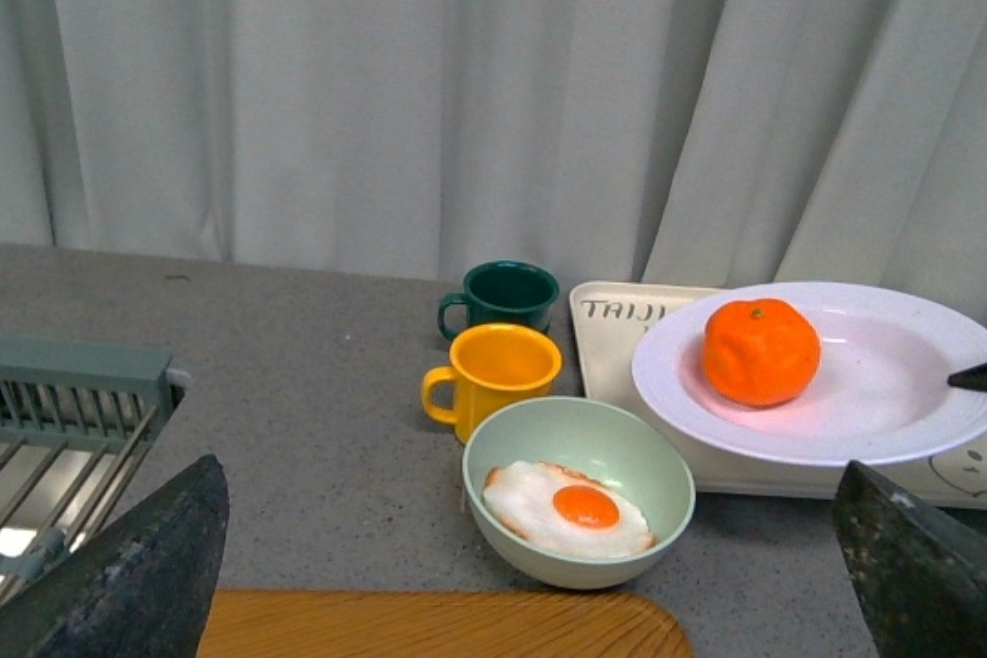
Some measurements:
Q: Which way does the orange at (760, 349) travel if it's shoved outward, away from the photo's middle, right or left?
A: right
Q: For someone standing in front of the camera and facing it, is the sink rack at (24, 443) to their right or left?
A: right
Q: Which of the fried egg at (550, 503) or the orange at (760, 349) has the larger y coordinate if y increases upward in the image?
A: the orange
